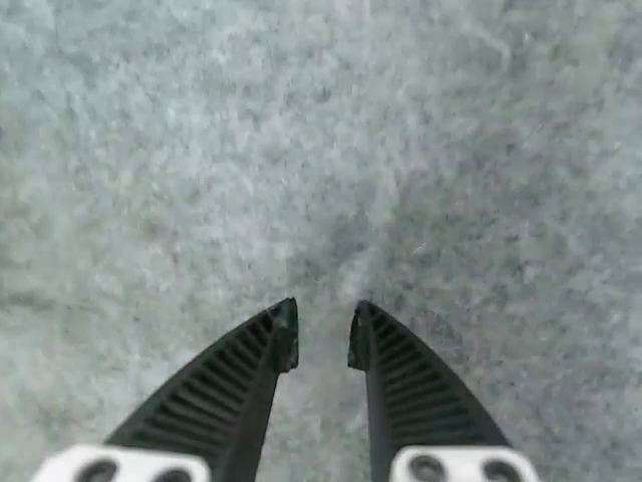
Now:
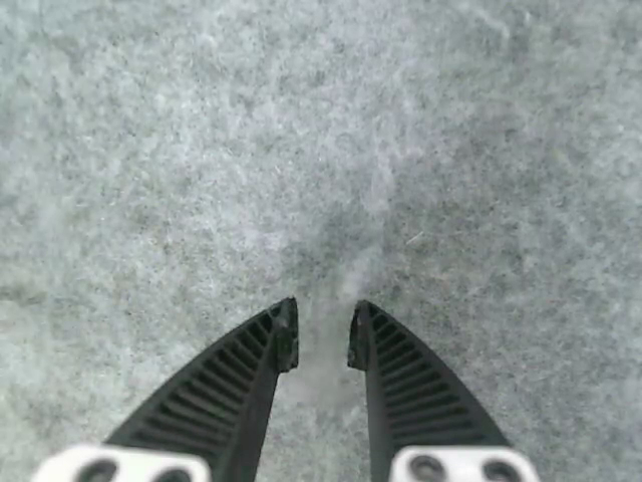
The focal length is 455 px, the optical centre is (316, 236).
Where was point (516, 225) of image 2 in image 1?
[517, 237]
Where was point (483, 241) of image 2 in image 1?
[484, 252]
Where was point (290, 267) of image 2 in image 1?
[296, 276]
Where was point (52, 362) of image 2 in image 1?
[62, 367]
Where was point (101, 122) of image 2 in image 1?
[113, 135]
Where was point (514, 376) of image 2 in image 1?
[515, 384]
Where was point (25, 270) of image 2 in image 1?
[37, 278]
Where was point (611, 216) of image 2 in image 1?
[609, 229]
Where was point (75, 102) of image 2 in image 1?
[88, 116]
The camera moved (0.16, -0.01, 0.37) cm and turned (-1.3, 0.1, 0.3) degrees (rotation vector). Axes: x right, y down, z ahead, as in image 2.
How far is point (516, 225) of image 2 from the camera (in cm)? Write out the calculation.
Same point in image 1: (517, 237)
Lens distortion: small
Without the rotation = (517, 237) rotated by (1.3, -0.1, -0.3) degrees = (516, 226)
Shift in y = 226 − 225 = 1 px, too small to triangulate
Estimated depth ≈ 13.1 cm
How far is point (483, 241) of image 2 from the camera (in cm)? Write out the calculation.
Same point in image 1: (484, 252)
Lens distortion: small
Without the rotation = (484, 252) rotated by (1.3, -0.1, -0.3) degrees = (483, 241)
Shift in x = 483 − 483 = 0 px, too small to triangulate
Estimated depth ≈ 13.2 cm
